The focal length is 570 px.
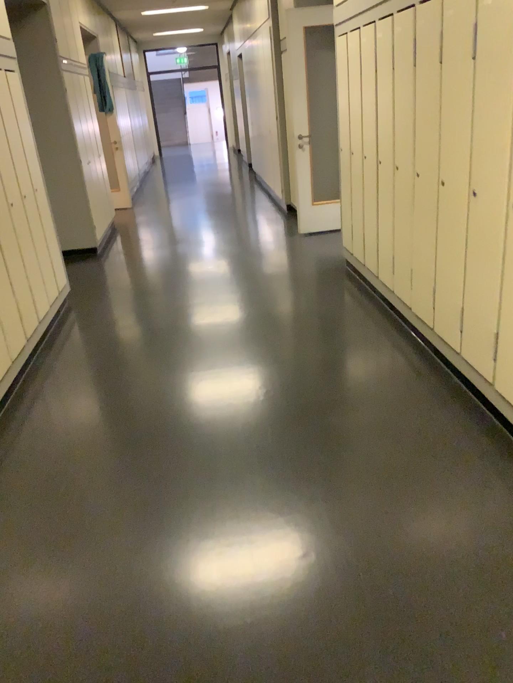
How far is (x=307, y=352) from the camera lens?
133 inches

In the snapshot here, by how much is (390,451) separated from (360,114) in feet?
8.13

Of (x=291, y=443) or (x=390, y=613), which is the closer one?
(x=390, y=613)

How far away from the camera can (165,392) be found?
3090 mm

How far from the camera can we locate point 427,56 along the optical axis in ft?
8.57

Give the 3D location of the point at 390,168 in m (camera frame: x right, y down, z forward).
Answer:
(0.81, -0.99, 3.40)

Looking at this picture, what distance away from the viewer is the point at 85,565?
1.97 metres

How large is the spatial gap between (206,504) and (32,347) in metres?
1.97

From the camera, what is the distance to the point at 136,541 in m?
2.06

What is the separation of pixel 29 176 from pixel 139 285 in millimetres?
1380

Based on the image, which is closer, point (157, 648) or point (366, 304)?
point (157, 648)

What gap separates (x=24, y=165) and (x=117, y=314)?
3.97 feet

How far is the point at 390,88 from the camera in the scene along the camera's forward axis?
10.4 feet

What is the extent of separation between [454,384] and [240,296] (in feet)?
6.46

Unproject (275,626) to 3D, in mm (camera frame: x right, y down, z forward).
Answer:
(59, 869, 1687)

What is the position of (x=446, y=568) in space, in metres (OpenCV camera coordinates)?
(0.61, 0.75, 1.82)

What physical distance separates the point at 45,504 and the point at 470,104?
2.37 metres

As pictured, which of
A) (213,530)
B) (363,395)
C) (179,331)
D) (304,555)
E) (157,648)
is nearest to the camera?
(157,648)

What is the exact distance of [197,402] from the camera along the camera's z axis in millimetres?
2949

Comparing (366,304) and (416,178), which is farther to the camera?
(366,304)

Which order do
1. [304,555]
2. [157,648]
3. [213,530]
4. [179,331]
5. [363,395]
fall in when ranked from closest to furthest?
[157,648] → [304,555] → [213,530] → [363,395] → [179,331]

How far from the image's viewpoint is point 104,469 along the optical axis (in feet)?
8.21

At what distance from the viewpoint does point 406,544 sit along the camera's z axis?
193cm
